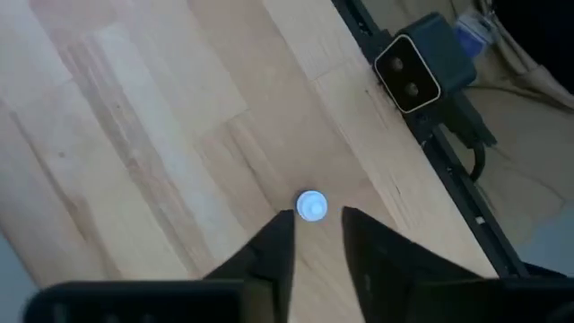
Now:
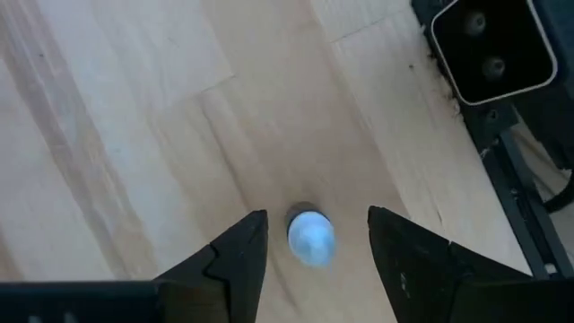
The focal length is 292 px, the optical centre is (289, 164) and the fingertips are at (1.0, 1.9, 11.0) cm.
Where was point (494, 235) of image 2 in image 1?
[438, 201]
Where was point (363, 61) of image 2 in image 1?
[335, 91]
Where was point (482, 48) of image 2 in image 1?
[404, 77]
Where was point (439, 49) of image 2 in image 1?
[382, 79]
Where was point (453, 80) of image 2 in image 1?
[393, 98]
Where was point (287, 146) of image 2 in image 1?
[290, 154]
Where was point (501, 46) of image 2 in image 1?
[412, 76]
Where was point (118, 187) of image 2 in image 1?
[176, 192]
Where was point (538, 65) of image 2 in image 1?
[431, 87]
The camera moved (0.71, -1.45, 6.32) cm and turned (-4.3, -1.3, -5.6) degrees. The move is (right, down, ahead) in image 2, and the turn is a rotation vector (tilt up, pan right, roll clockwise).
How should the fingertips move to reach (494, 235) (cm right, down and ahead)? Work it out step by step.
In image 1: (438, 201)
Lens distortion: small
Corrected for the turn = (438, 201) rotated by (4.3, 1.3, 5.6) degrees = (442, 194)
Disparity in x = 442 - 494 = -52 px
Pixels from centre = 442 - 289 = 153 px
Depth = (focal length * move right - pixels from centre * move ahead) / disparity = (292 * 0.71 - 153 * 6.32) / (-52) = (207.32 - 966.96) / (-52) = -759.64 / (-52) = 14.6 cm
Right of the camera: about 10.4 cm
Down from the camera: about 3.6 cm
Offset = (right, down, depth) - fingertips = (10.4, 3.6, 14.6) - (1.0, 1.9, 11.0) = (9.4, 1.7, 3.6) cm
Is that point where the fingertips would close? no
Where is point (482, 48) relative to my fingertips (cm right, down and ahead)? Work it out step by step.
In image 1: (404, 77)
Lens distortion: small
Corrected for the turn = (404, 77) rotated by (4.3, 1.3, 5.6) degrees = (424, 64)
Disparity in x = 424 - 482 = -58 px
Pixels from centre = 424 - 289 = 135 px
Depth = (focal length * move right - pixels from centre * move ahead) / disparity = (292 * 0.71 - 135 * 6.32) / (-58) = (207.32 - 853.2) / (-58) = -645.88 / (-58) = 11.1 cm
Right of the camera = (x - centre x) * depth / focal length = (482 - 289) * 11.1 / 292 = 7.3 cm
Down from the camera = (y - centre y) * depth / focal length = (48 - 164) * 11.1 / 292 = -4.4 cm
Offset = (right, down, depth) - fingertips = (7.3, -4.4, 11.1) - (1.0, 1.9, 11.0) = (6.3, -6.3, 0.1) cm
Is that point where the fingertips would close? no
